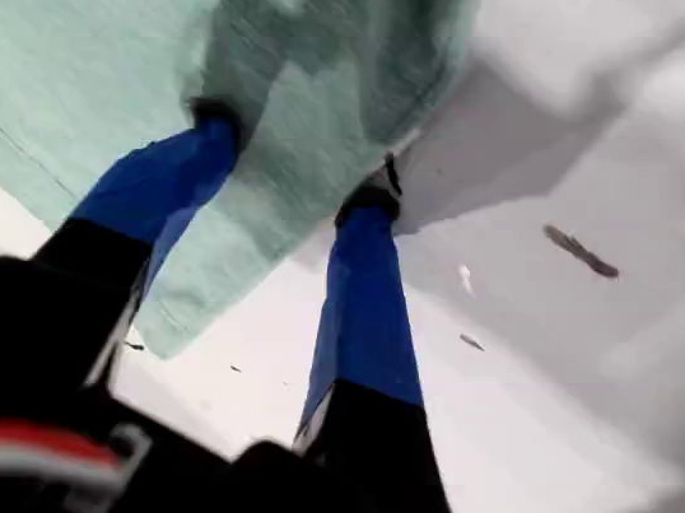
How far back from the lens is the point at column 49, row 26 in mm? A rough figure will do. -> The point at column 49, row 26 sits about 180 mm away.
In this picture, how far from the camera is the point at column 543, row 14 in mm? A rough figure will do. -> It's about 126 mm away.
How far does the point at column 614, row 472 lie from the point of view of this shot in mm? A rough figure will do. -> Roughly 185 mm from the viewpoint.
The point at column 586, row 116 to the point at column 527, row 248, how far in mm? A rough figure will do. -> Roughly 37 mm in a straight line.
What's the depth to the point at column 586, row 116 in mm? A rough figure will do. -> That's 133 mm.
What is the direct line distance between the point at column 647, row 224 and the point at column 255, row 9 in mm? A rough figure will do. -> ~102 mm
